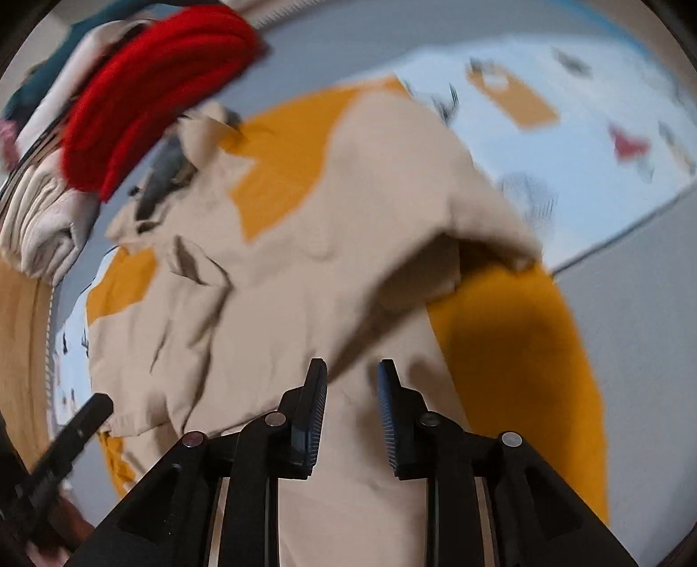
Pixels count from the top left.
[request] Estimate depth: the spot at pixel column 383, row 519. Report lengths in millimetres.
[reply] 126 mm
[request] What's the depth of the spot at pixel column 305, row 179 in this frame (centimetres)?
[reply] 22.3 cm
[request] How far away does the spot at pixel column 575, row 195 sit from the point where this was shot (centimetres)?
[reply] 15.4 cm
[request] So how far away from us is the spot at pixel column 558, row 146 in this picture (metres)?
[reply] 0.169 m
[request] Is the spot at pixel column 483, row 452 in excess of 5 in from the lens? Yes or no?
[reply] no
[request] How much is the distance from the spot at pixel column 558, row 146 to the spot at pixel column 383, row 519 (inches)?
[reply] 12.7 in
